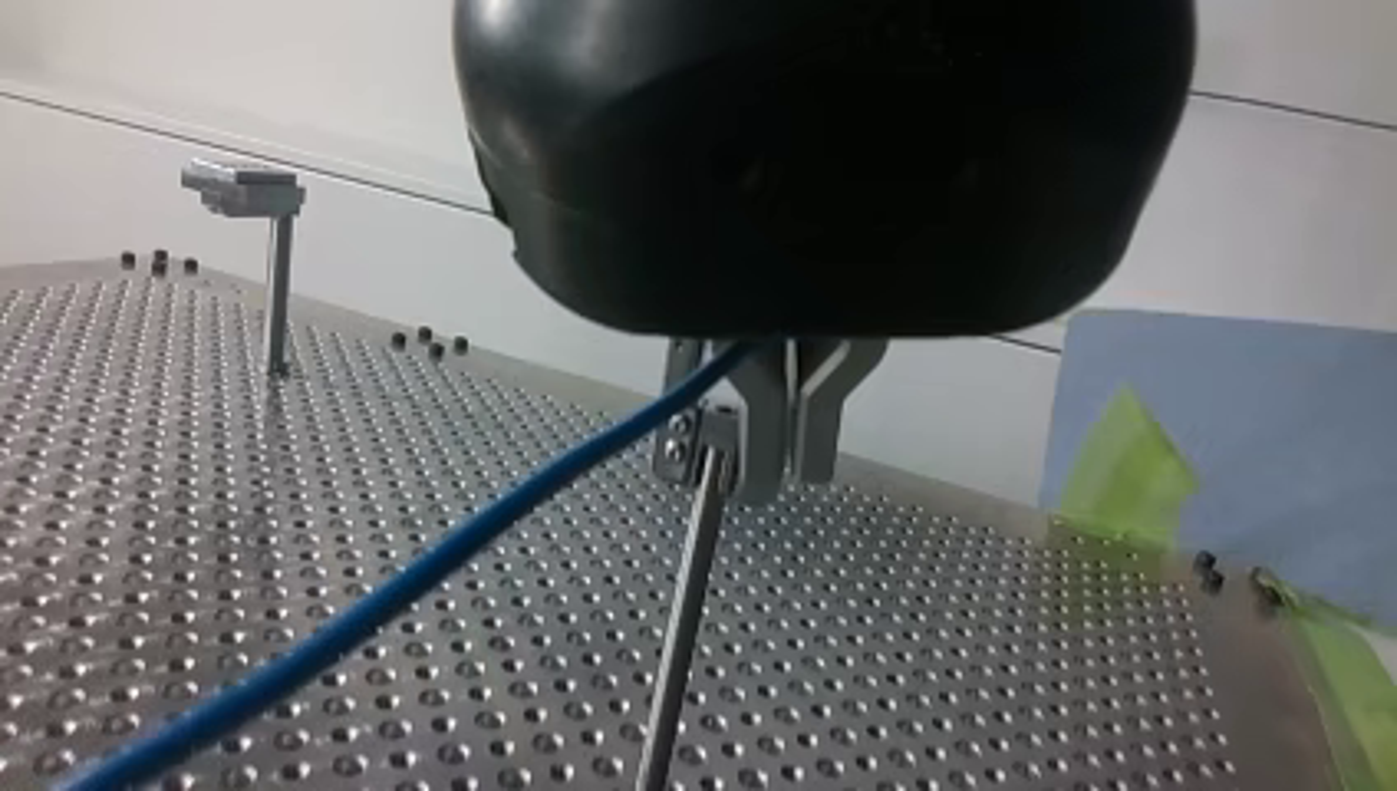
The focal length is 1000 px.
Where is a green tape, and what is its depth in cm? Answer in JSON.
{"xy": [1131, 482], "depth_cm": 61.7}
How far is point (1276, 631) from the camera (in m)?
0.501
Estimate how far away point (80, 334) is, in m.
0.577
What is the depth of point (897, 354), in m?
1.077
